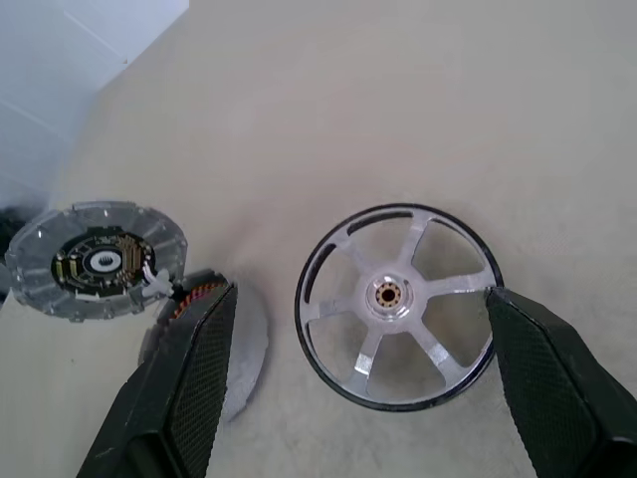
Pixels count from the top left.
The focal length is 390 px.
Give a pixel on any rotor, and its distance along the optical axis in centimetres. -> (398, 304), 14.6 centimeters
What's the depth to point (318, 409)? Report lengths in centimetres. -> 18.4 centimeters
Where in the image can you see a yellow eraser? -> yellow eraser not found
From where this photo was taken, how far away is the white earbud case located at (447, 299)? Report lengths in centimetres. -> no white earbud case visible
